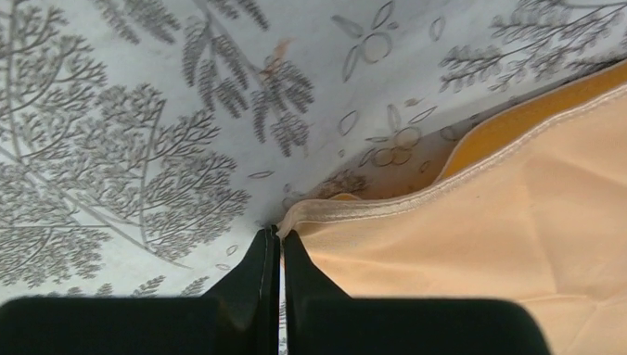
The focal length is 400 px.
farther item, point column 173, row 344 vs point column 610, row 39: Point column 610, row 39
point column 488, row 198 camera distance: 15.7 cm
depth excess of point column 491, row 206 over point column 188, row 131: 5.2 cm
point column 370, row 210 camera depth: 14.3 cm
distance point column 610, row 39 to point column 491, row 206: 6.7 cm
